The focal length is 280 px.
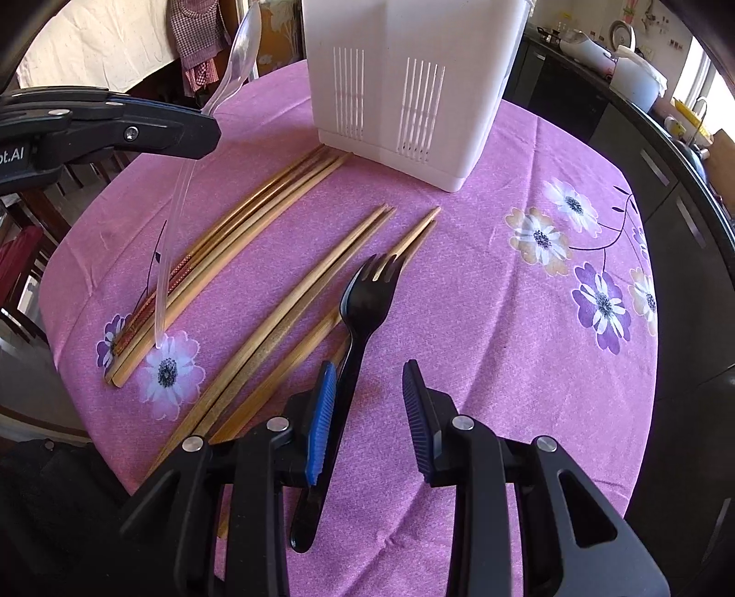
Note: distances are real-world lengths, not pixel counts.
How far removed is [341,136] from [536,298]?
0.624 feet

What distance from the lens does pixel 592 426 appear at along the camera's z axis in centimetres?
12.0

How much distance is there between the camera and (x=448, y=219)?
0.183 metres

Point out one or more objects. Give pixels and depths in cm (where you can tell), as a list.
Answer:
- black plastic fork [363,303]: 14.2 cm
- spoon [239,55]
- holder [409,78]: 13.0 cm

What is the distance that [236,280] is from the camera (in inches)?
6.23

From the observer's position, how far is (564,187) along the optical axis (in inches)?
8.54

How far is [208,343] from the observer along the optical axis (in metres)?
0.140

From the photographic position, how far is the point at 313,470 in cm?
6.8

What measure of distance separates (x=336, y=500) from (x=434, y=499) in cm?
4.7

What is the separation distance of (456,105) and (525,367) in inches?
6.19

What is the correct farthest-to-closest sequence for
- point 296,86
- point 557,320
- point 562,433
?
point 296,86, point 557,320, point 562,433

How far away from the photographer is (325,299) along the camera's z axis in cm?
15.4

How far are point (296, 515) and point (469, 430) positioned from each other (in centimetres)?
9.3

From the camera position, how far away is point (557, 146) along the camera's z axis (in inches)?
10.18

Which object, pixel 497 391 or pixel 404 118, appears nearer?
pixel 497 391

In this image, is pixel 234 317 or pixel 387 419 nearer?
pixel 387 419

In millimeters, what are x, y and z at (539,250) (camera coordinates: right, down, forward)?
(127, -38, 176)

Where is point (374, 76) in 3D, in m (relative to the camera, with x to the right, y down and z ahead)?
(0.006, -0.145, 0.138)
